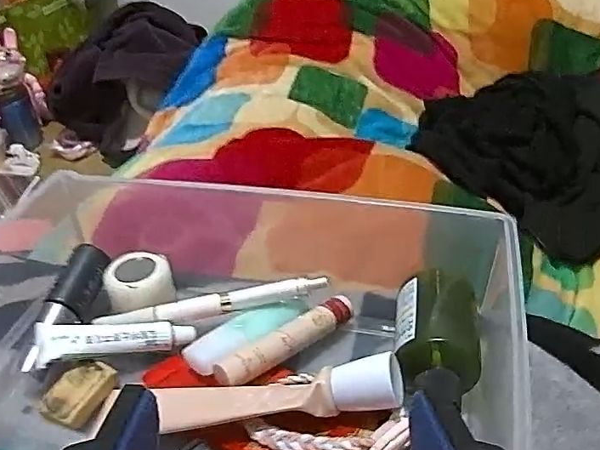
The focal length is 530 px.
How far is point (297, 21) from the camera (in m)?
0.737
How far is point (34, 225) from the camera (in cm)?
27.5
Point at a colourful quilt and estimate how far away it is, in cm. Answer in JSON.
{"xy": [311, 85], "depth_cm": 67.6}
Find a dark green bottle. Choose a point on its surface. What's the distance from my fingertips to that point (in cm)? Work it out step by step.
Where the fingertips would meet: at (283, 412), depth ≈ 12.9 cm
Dark green bottle: at (438, 311), depth ≈ 22.8 cm
Forward = object depth - fingertip depth = 22.8 - 12.9 = 9.9 cm
Right of the fingertips ≈ 7.1 cm
Down from the fingertips ≈ -1.7 cm
Distance = √(forward² + right² + down²) = √(9.9² + 7.1² + (-1.7)²) = 12.3 cm
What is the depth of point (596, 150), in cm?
55.2
